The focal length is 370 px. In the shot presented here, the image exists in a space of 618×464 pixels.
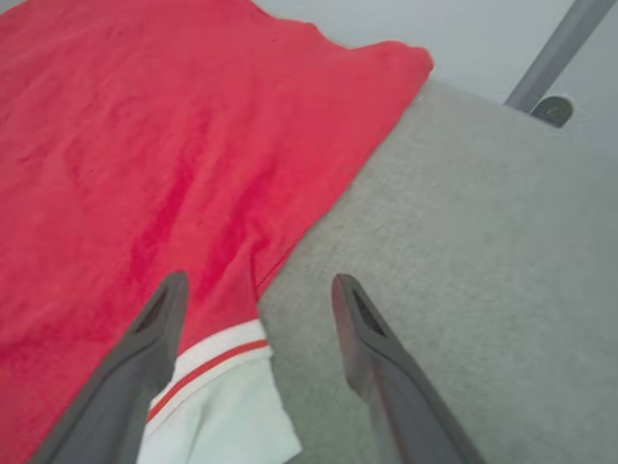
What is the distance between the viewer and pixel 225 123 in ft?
0.85

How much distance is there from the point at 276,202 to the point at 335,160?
5.8 centimetres

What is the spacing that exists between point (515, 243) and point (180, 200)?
0.23m

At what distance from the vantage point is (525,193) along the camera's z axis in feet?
1.02

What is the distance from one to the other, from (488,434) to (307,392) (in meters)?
0.10

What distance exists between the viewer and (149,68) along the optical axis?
10.88 inches

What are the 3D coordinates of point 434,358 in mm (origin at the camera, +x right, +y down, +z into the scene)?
(70, 71, 223)

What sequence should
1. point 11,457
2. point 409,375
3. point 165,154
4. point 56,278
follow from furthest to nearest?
point 165,154 > point 56,278 > point 11,457 > point 409,375

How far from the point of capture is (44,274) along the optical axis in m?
0.19

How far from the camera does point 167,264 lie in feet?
0.68

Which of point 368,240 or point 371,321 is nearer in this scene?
point 371,321

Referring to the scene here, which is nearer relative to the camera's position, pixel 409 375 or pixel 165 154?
pixel 409 375

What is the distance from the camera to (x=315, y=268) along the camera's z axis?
228 millimetres

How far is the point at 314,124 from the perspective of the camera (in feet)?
0.93

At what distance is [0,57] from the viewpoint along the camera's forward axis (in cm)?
25.8

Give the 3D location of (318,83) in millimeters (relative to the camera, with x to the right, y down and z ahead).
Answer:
(7, -123, 306)

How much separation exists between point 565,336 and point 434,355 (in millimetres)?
95
